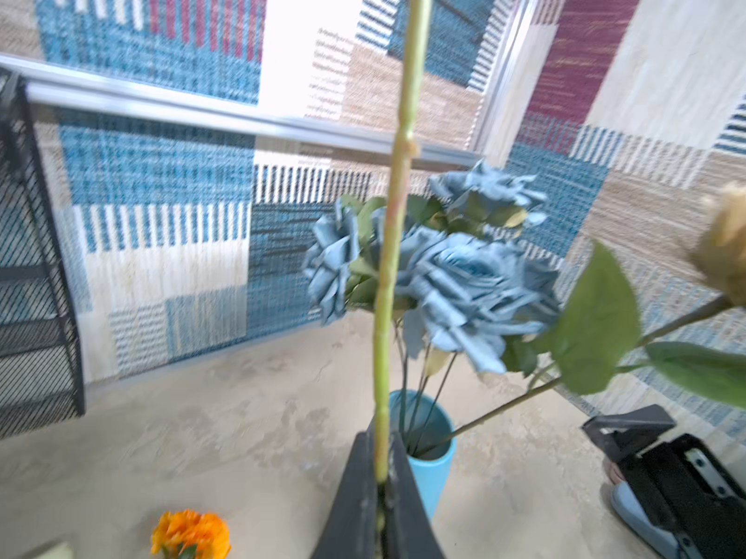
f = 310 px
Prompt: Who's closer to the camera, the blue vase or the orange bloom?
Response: The blue vase, by the look of it.

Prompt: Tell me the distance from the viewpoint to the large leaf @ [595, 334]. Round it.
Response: Looks like 19 cm.

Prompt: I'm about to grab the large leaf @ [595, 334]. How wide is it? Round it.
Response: It's about 5 cm across.

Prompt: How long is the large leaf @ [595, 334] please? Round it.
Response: I'd say 7 cm.

